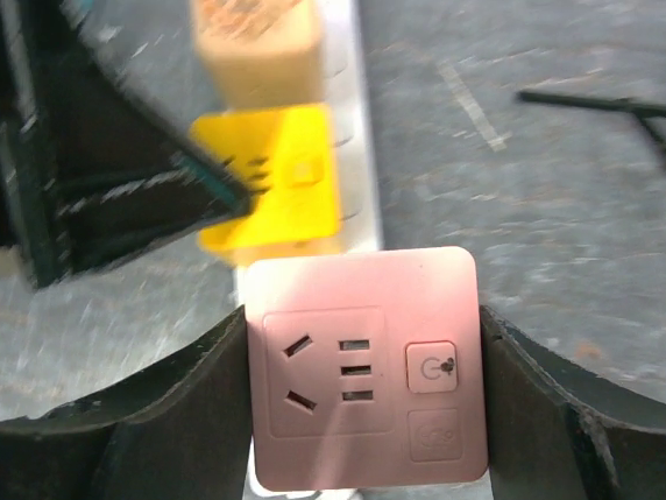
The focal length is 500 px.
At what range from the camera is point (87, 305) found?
0.969 feet

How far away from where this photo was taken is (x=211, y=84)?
0.32 m

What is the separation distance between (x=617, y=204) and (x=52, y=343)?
0.34 meters

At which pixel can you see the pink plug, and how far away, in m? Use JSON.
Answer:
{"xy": [366, 367], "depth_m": 0.124}

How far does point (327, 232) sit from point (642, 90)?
25.3 centimetres

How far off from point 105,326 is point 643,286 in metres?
0.32

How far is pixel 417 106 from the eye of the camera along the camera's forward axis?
0.32m

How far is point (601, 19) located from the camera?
0.33 metres

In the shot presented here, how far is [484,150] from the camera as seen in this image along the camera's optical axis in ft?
1.01

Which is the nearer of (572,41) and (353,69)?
(353,69)

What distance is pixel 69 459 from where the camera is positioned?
0.06 metres

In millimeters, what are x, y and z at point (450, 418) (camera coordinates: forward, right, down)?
(120, 29, 41)

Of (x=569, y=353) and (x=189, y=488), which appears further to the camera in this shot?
(x=569, y=353)

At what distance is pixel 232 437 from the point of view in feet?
0.37

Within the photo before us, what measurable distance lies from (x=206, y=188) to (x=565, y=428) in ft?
0.49

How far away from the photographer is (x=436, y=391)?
0.12 m

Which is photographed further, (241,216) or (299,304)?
(241,216)

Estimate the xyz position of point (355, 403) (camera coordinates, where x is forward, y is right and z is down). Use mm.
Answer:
(123, 6, 38)
